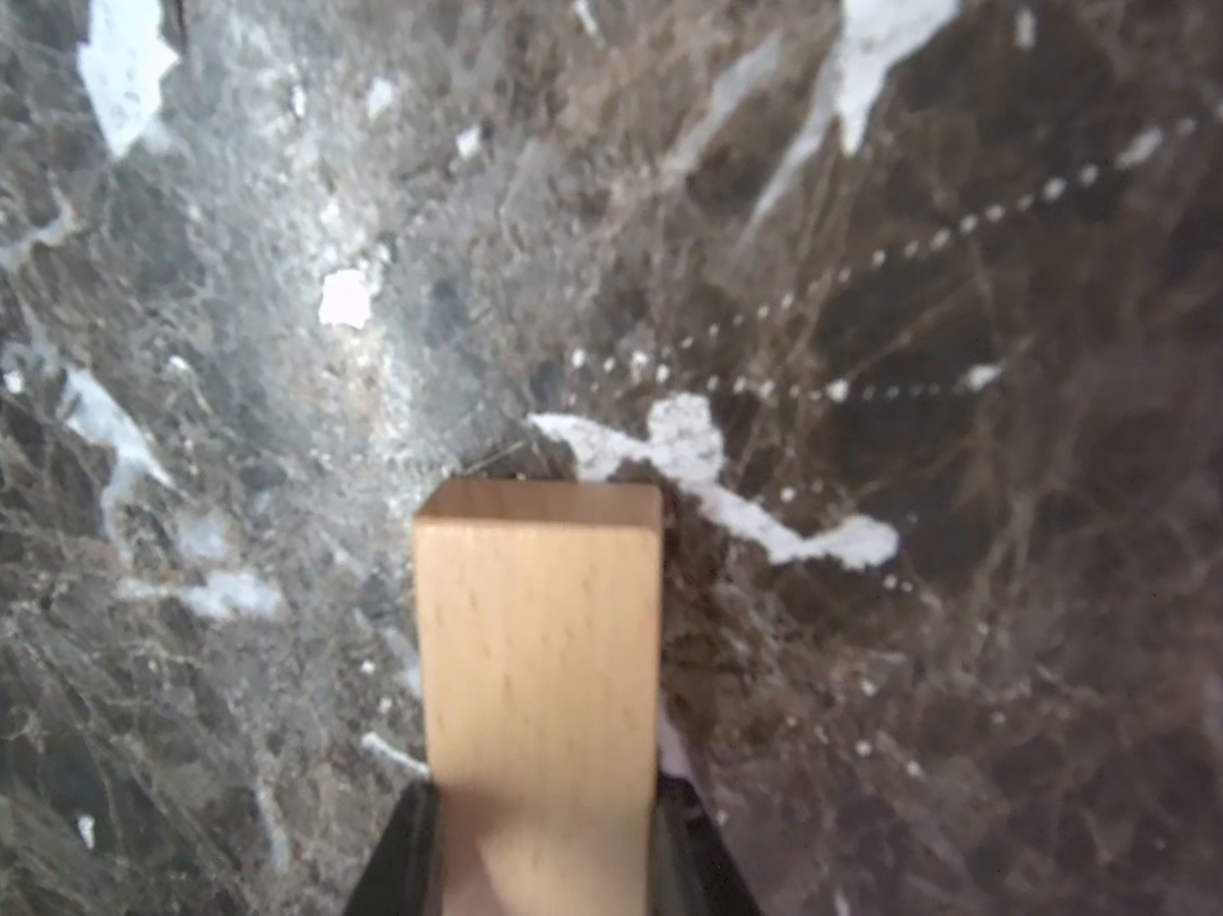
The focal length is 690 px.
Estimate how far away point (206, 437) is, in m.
0.099
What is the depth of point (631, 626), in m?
0.077
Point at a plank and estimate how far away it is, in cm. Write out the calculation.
Location: (533, 559)
Opposite edges: (429, 760), (655, 760)
Size in the image = 655 - 429 = 226 px
True size: about 2.7 cm
Depth = focal length * true size / size in the image = 690 * 2.7 / 226 = 8.2 cm
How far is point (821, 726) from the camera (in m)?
0.094
